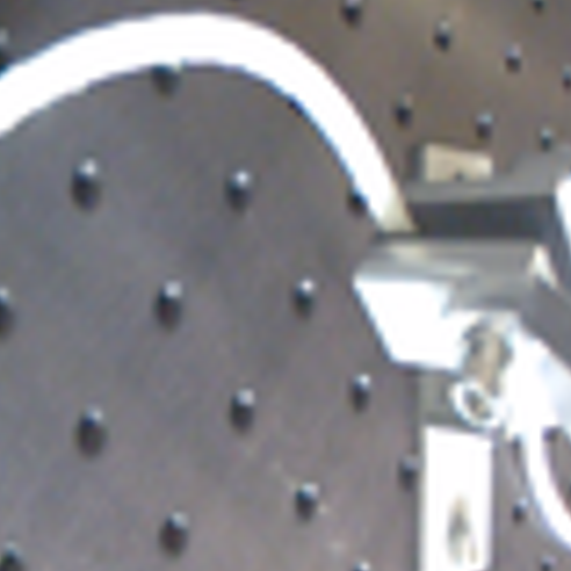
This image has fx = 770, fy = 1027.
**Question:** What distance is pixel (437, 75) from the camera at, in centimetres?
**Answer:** ~20.1 centimetres

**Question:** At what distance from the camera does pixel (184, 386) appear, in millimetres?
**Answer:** ~151 millimetres

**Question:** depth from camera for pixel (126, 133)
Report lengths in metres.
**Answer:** ~0.143 metres

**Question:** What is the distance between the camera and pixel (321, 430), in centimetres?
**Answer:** ~17.4 centimetres

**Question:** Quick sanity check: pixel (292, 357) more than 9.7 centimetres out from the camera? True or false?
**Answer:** True

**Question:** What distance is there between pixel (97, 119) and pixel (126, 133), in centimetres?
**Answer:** ~0.6 centimetres

